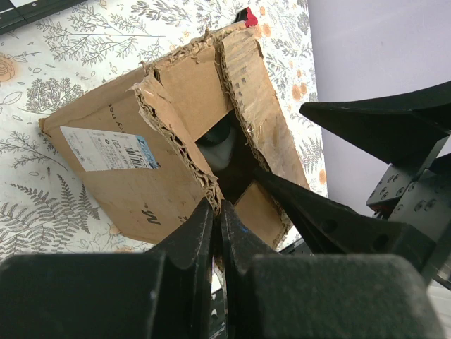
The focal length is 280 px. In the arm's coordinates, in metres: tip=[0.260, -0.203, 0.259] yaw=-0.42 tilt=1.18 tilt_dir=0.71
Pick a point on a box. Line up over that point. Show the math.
Box: pixel (127, 135)
Spot straight below the gripper: (217, 205)
Error right in the picture ≈ -0.029 m
Error up in the picture ≈ 0.041 m
Picture right, in the arm's axes = (cos(yaw), sin(yaw)) = (cos(-0.42), sin(-0.42)) = (0.913, -0.408)
Picture up, in the arm's axes = (-sin(yaw), cos(yaw)) = (0.408, 0.913)
Move = error right × picture right + error up × picture up = -0.029 × (0.913, -0.408) + 0.041 × (0.408, 0.913) = (-0.010, 0.049) m
Target = tip + move = (0.260, -0.203) + (-0.010, 0.049) = (0.250, -0.154) m
Length of the move = √((-0.010)² + 0.049²) = 0.050 m
Lined up before moving (within 0.02 m)? 0.050 ≥ 0.02, so no
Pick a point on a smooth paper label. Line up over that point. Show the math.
Smooth paper label: pixel (99, 150)
Spot straight below the gripper: (217, 205)
Error right in the picture ≈ -0.023 m
Error up in the picture ≈ 0.040 m
Picture right, in the arm's axes = (cos(yaw), sin(yaw)) = (cos(-0.42), sin(-0.42)) = (0.913, -0.408)
Picture up, in the arm's axes = (-sin(yaw), cos(yaw)) = (0.408, 0.913)
Move = error right × picture right + error up × picture up = -0.023 × (0.913, -0.408) + 0.040 × (0.408, 0.913) = (-0.005, 0.046) m
Target = tip + move = (0.260, -0.203) + (-0.005, 0.046) = (0.255, -0.157) m
Length of the move = √((-0.005)² + 0.046²) = 0.046 m
Lined up before moving (within 0.02 m)? 0.046 ≥ 0.02, so no
